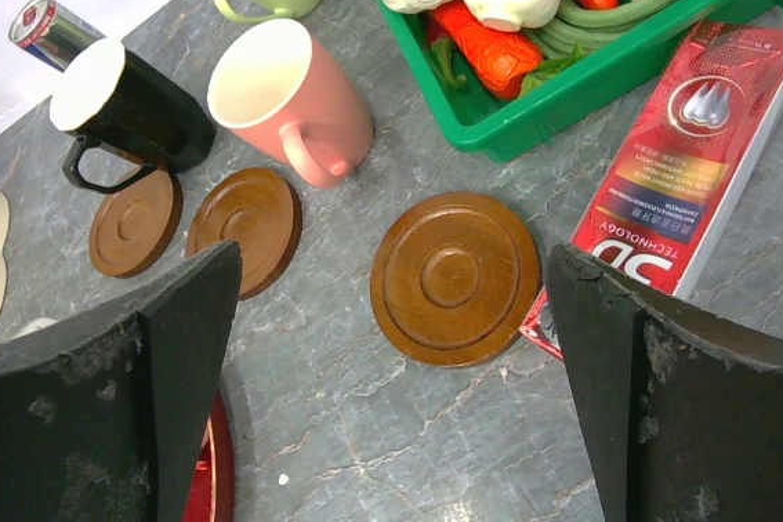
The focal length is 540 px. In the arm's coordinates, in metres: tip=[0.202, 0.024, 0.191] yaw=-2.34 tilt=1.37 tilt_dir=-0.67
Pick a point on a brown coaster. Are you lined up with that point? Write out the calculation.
Brown coaster: pixel (457, 267)
Going straight down, the gripper lands at: (530, 344)
Gap right in the picture ≈ -0.046 m
Gap up in the picture ≈ 0.056 m
Picture right, in the arm's axes = (cos(yaw), sin(yaw)) = (cos(-2.34), sin(-2.34)) = (-0.696, -0.718)
Picture up, in the arm's axes = (-sin(yaw), cos(yaw)) = (0.718, -0.696)
Move = gap right × picture right + gap up × picture up = -0.046 × (-0.696, -0.718) + 0.056 × (0.718, -0.696) = (0.072, -0.006) m
Target = tip + move = (0.202, 0.024) + (0.072, -0.006) = (0.274, 0.018) m
Length of the move = √(0.072² + (-0.006)²) = 0.072 m
Lined up (within 0.02 m)? 0.072 ≥ 0.02, so no
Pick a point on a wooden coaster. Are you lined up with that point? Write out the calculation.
Wooden coaster: pixel (138, 218)
Going straight down, the gripper lands at: (530, 344)
Gap right in the picture ≈ -0.351 m
Gap up in the picture ≈ 0.153 m
Picture right, in the arm's axes = (cos(yaw), sin(yaw)) = (cos(-2.34), sin(-2.34)) = (-0.696, -0.718)
Picture up, in the arm's axes = (-sin(yaw), cos(yaw)) = (0.718, -0.696)
Move = gap right × picture right + gap up × picture up = -0.351 × (-0.696, -0.718) + 0.153 × (0.718, -0.696) = (0.354, 0.146) m
Target = tip + move = (0.202, 0.024) + (0.354, 0.146) = (0.556, 0.170) m
Length of the move = √(0.354² + 0.146²) = 0.383 m
Lined up (within 0.02 m)? 0.383 ≥ 0.02, so no
